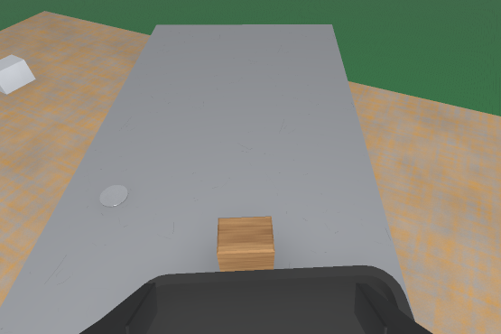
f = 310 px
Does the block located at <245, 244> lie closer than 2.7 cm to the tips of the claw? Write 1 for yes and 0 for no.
0
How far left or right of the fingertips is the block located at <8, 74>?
To line the gripper up with the block located at <8, 74>, it needs to move 30.4 cm left.
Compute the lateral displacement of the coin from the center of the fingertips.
The TCP must translate sideways to align with the coin, by 12.5 cm left.
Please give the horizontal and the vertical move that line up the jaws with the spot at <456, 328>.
The in-plane displacement between the gripper axis and the spot at <456, 328> amounts to 13.2 cm right and 4.9 cm down.
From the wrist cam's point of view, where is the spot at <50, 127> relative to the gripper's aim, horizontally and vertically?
The end effector points straight at the spot at <50, 127> after shifting 22.8 cm left and 7.8 cm up.
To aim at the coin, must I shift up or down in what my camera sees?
As shown by the wrist cam, the gripper reaches the coin in aim by moving up.
